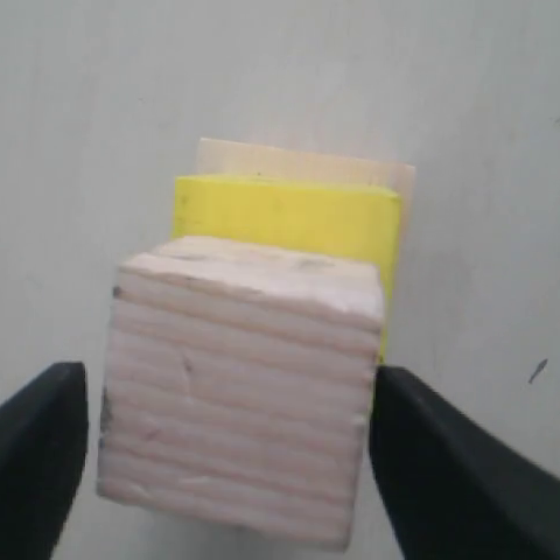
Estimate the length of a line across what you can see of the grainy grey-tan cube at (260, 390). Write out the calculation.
Actual span ≈ 4.7 cm
Endpoints: (104, 366), (370, 408)
Apparent span = √((370 - 104)² + (408 - 366)²) = 269 px
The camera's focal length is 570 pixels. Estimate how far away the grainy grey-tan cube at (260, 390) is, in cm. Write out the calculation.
Depth = focal length · actual span / apparent span = 570 · 4.7 / 269 = 10.0 cm
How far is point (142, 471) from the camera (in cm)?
10.6
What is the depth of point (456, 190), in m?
0.269
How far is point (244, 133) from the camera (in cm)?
28.7
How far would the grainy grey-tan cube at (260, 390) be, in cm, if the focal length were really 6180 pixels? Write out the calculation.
Depth = focal length · actual span / apparent span = 6180 · 4.7 / 269 = 108.0 cm
